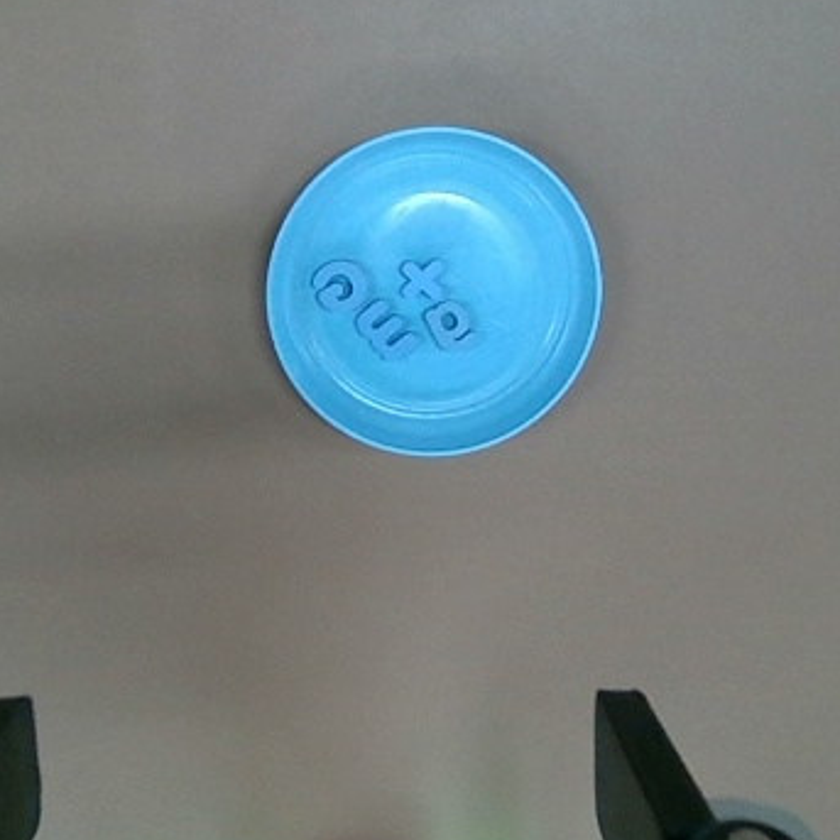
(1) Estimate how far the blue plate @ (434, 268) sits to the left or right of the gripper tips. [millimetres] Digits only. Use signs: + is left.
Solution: -49
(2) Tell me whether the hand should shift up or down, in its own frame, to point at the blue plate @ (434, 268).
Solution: up
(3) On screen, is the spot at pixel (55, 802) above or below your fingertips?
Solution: below
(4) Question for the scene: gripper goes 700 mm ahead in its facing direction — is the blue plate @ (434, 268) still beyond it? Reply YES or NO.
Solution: NO
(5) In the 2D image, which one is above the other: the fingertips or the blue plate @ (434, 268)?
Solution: the blue plate @ (434, 268)
